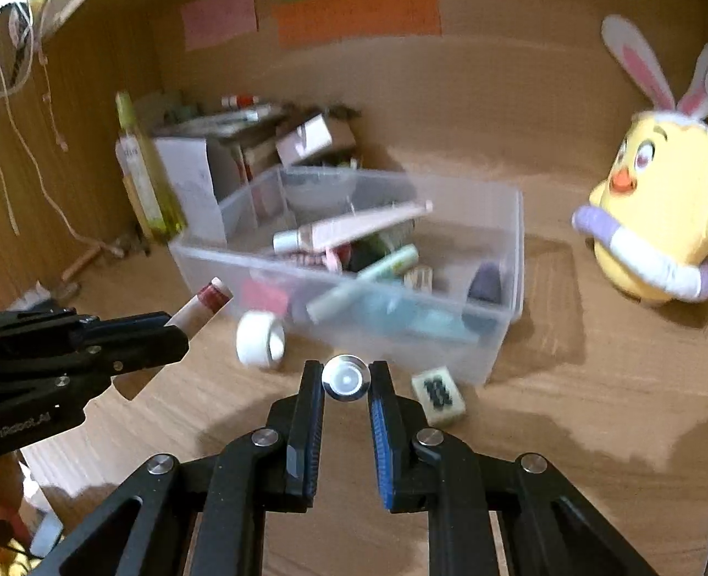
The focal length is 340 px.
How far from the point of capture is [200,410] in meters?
0.215

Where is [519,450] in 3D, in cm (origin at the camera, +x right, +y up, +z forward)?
(10.1, -9.8, 17.1)

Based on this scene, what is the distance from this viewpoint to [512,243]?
23.4 centimetres

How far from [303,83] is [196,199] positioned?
0.205 metres

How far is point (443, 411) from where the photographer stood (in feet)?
0.608

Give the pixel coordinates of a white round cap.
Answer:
[344,377]

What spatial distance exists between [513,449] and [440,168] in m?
0.328

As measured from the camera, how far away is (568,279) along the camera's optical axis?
28.0 centimetres

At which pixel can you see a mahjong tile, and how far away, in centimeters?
[438,394], 19.4 centimeters

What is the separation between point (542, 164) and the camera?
332 millimetres

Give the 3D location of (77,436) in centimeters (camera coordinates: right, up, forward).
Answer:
(-22.8, -12.4, 19.1)

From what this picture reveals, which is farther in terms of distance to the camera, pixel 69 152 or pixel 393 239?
pixel 69 152

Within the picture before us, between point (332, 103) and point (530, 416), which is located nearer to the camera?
point (530, 416)

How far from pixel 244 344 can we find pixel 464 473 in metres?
0.186

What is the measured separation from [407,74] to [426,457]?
0.388 metres

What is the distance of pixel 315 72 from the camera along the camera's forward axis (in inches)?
14.51

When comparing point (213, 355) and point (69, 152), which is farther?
point (69, 152)

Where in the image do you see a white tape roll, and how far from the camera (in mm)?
(259, 344), 221 mm

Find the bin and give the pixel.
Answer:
(507, 264)

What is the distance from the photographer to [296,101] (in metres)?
0.405

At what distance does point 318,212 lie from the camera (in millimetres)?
371
